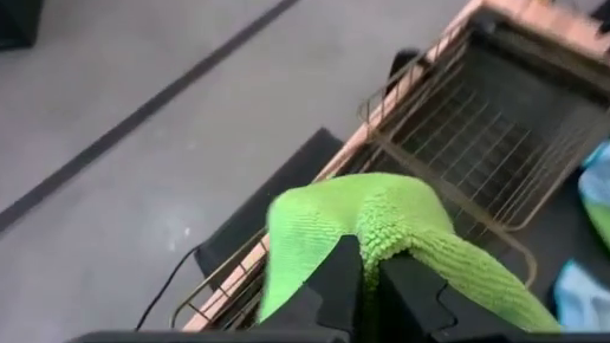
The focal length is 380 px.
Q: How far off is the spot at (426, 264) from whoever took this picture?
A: 9 cm, roughly.
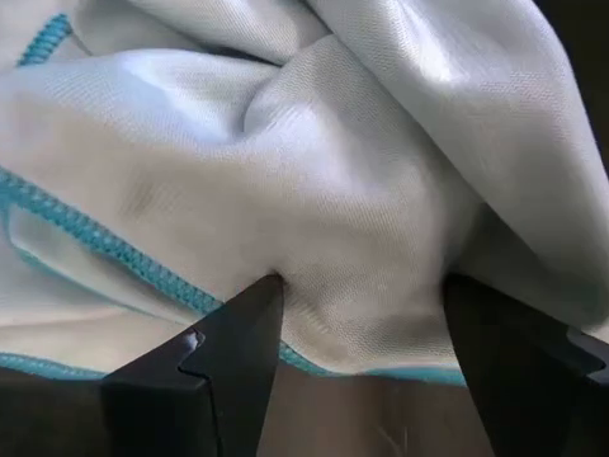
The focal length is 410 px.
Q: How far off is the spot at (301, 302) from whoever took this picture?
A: 11 cm, roughly.
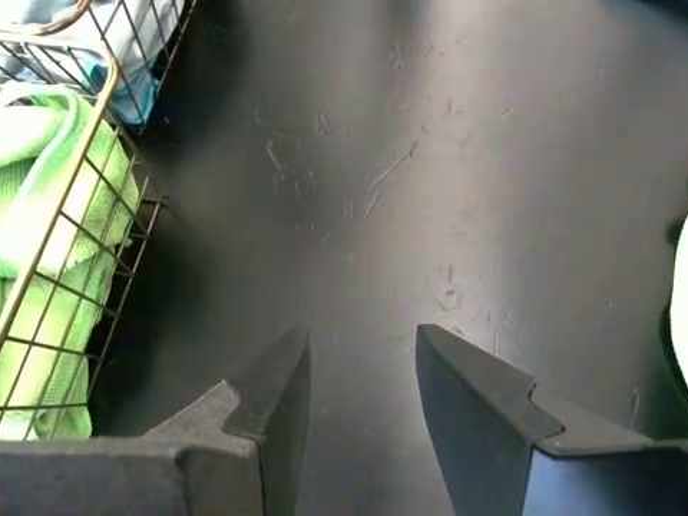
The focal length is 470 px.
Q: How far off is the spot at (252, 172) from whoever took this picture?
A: 32 cm, roughly.
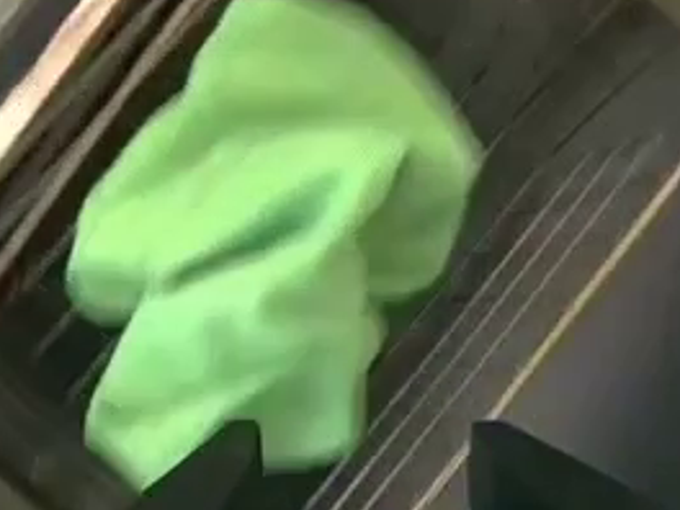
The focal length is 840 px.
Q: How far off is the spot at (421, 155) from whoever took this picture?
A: 32 cm, roughly.
